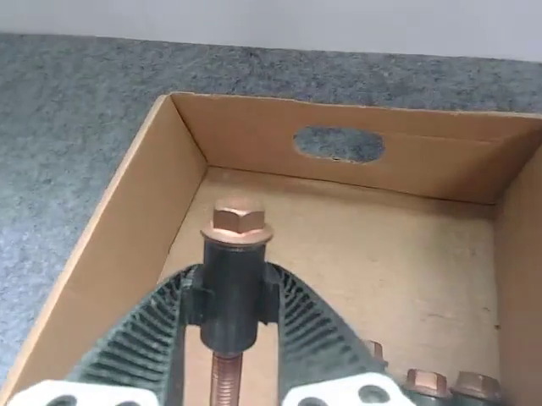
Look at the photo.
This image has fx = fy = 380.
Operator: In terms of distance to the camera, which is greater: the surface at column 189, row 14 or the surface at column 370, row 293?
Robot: surface at column 189, row 14
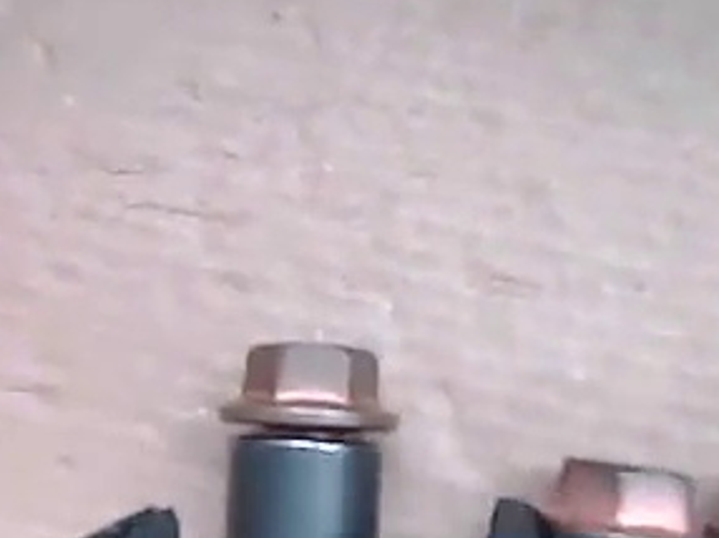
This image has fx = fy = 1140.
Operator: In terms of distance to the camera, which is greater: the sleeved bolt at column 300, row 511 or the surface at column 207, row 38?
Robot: surface at column 207, row 38
